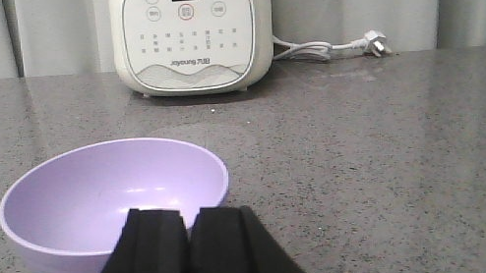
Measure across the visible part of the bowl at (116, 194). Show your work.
Actual size ~ 13.3 cm
Edges: (20, 257), (194, 144)
Size in the image = sqrt((194 - 20)**2 + (257 - 144)**2) = 207 px
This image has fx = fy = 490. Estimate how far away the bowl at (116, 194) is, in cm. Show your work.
Depth = focal length * actual size / size in the image = 490 * 13.3 / 207 = 31.5 cm
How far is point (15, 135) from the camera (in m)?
0.552
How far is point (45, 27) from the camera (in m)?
0.756
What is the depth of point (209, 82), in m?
0.569
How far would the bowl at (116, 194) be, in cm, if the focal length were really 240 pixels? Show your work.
Depth = focal length * actual size / size in the image = 240 * 13.3 / 207 = 15.4 cm
